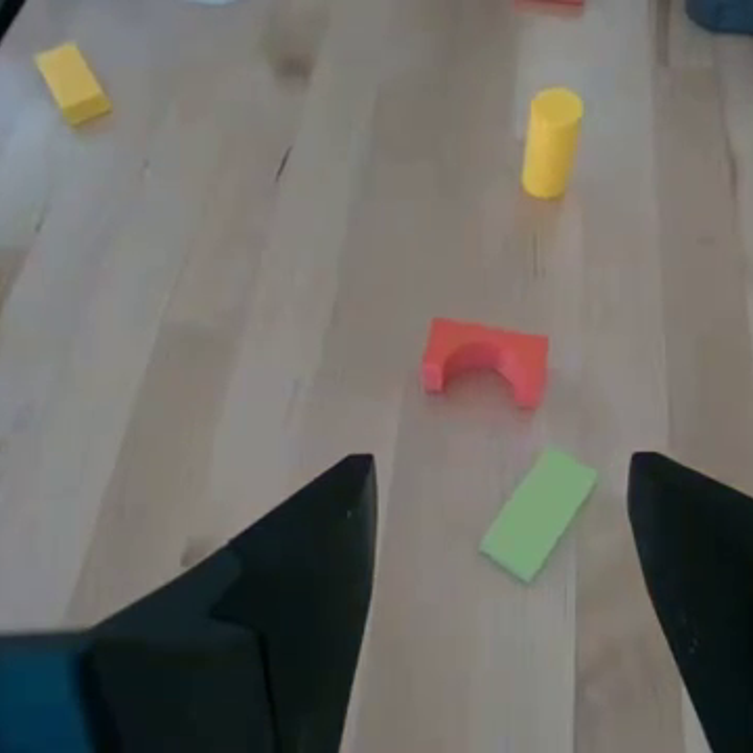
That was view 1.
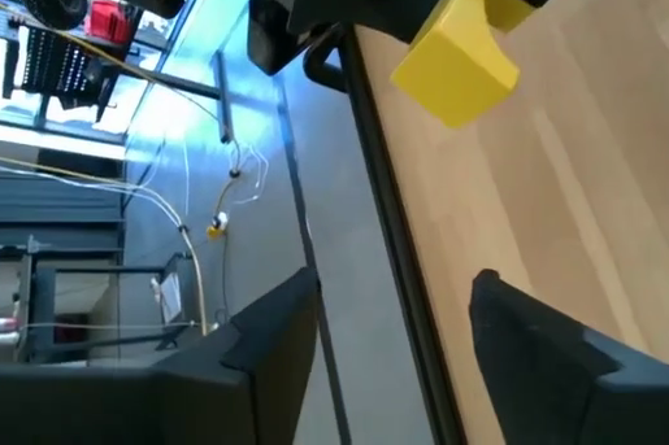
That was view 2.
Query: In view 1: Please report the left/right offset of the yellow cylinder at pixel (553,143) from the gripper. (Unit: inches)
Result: Right: 2 in.
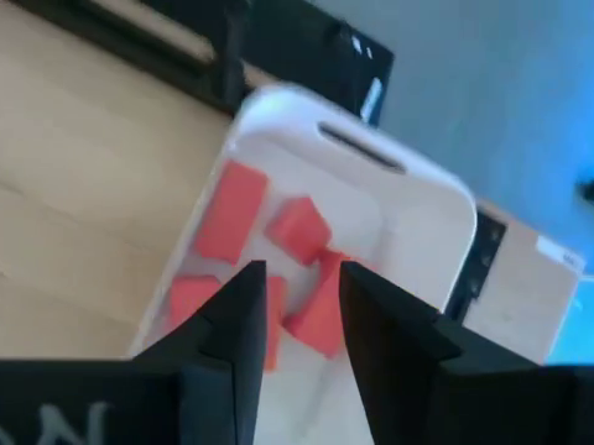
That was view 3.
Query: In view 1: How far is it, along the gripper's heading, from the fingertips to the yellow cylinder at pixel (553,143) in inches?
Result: Approx. 12 in.
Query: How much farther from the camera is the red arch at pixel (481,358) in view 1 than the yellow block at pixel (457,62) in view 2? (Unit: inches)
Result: 9 in.
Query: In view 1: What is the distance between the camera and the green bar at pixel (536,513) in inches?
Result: Approx. 13 in.
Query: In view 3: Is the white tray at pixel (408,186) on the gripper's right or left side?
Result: Right.
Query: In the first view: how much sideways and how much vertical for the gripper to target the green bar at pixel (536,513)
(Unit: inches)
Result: Right: 1 in and down: 5 in.
